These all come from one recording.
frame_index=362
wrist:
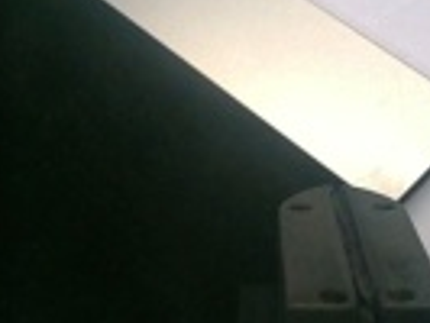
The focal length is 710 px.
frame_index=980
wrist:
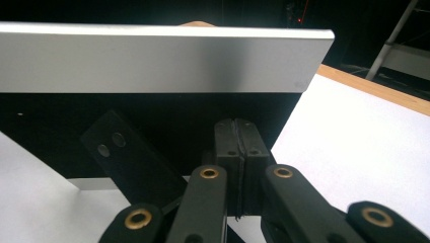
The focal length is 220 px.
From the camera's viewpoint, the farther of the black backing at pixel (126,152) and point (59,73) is the black backing at pixel (126,152).
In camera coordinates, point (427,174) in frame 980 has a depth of 22.8 cm.
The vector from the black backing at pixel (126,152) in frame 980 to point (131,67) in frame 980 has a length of 4.9 cm.
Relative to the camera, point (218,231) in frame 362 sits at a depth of 9.8 cm.
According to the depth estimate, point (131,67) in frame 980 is 9.8 cm from the camera.
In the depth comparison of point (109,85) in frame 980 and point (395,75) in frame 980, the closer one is point (109,85) in frame 980.
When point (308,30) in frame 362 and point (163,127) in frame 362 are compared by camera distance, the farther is point (308,30) in frame 362.
